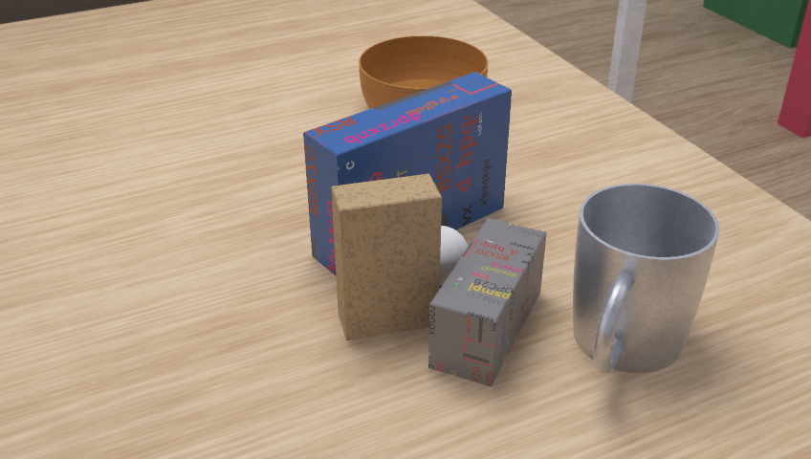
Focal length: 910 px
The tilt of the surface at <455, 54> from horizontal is 86°.
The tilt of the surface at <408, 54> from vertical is 6°.
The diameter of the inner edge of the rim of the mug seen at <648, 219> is 7.4 centimeters.
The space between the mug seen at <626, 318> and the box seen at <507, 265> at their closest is 2.4 centimeters.
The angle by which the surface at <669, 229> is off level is 88°.
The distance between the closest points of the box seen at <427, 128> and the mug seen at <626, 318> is 11.5 centimeters.
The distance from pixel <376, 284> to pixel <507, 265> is 7.9 centimeters.
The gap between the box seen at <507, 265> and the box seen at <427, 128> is 5.5 centimeters.
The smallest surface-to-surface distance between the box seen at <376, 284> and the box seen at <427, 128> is 3.1 centimeters.
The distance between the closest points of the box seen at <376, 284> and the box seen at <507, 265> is 0.9 centimeters.
